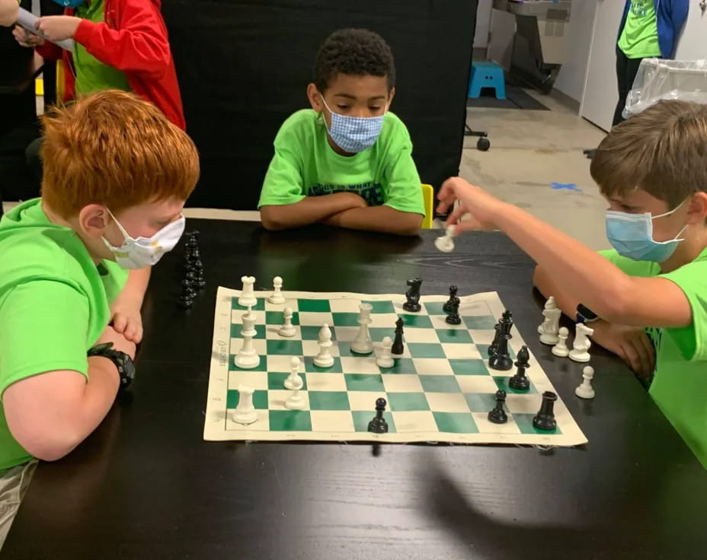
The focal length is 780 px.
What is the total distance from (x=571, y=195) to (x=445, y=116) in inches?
49.5

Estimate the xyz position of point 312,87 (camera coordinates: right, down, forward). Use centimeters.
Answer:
(-12, -55, 223)

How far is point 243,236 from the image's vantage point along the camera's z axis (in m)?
1.95

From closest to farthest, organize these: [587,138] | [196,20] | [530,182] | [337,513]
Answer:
[337,513] < [196,20] < [530,182] < [587,138]

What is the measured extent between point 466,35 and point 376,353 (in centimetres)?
264

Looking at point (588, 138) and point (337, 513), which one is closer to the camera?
point (337, 513)

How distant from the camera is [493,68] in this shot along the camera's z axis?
7.31 meters

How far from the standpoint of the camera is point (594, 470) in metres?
1.11

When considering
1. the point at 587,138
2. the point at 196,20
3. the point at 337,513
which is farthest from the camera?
the point at 587,138

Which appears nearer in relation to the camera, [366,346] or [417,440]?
[417,440]

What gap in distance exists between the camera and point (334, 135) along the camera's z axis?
217 cm

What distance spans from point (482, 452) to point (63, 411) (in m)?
0.59

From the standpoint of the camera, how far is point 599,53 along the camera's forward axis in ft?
21.2

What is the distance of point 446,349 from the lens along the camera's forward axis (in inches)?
57.1

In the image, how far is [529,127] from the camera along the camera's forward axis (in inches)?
249

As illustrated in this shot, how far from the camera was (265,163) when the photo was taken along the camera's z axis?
3.87 m

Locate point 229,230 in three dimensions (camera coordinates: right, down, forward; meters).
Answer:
(-0.31, -0.13, 1.98)

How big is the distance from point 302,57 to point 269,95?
0.24 metres

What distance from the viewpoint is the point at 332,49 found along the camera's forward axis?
2.19 m

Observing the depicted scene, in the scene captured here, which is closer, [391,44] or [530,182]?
[391,44]

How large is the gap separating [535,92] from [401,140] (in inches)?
233

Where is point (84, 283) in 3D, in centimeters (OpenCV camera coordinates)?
(-41, 1, 117)

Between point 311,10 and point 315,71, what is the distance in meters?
1.41
